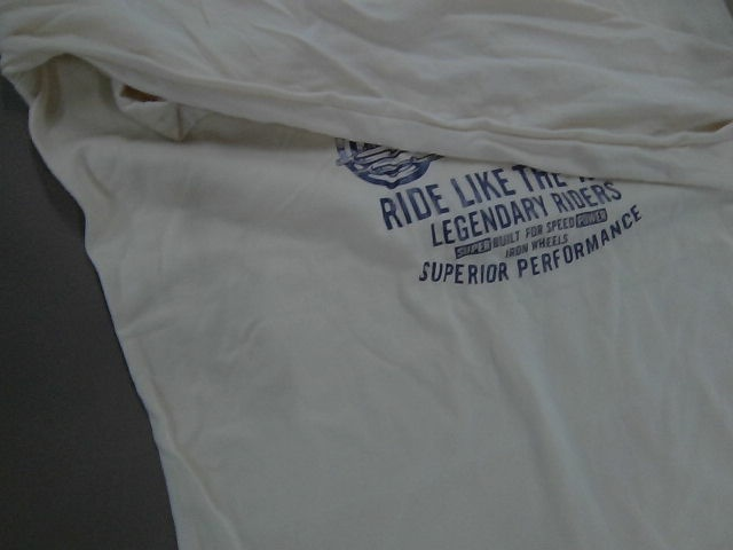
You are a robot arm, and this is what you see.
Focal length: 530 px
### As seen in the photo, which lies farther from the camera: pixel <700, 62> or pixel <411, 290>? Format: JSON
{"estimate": "pixel <700, 62>"}

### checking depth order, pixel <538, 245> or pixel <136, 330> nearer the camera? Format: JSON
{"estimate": "pixel <136, 330>"}

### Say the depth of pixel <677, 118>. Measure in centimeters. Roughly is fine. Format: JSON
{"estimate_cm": 31}

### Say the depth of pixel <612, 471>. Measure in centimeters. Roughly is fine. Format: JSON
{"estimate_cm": 29}

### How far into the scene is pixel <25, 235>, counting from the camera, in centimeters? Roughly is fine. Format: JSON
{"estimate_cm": 23}

